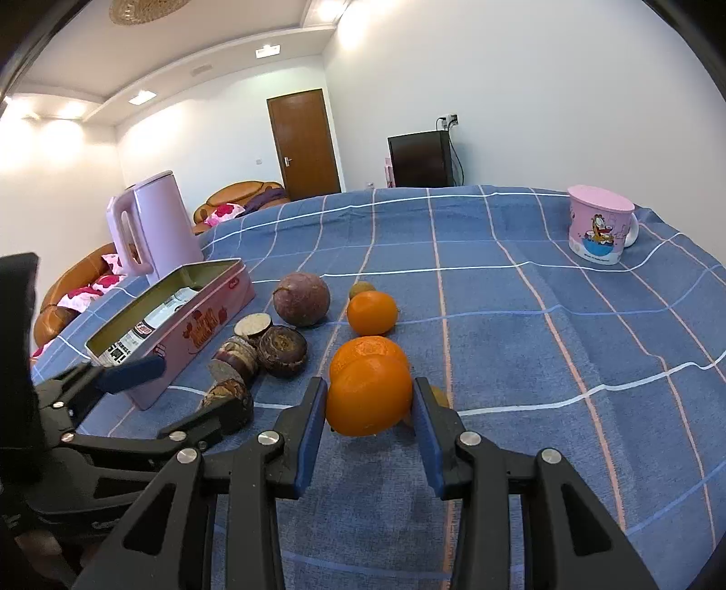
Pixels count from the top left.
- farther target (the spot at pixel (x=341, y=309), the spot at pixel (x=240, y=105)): the spot at pixel (x=240, y=105)
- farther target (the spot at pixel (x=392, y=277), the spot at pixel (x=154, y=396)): the spot at pixel (x=392, y=277)
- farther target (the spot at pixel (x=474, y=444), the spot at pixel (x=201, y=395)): the spot at pixel (x=201, y=395)
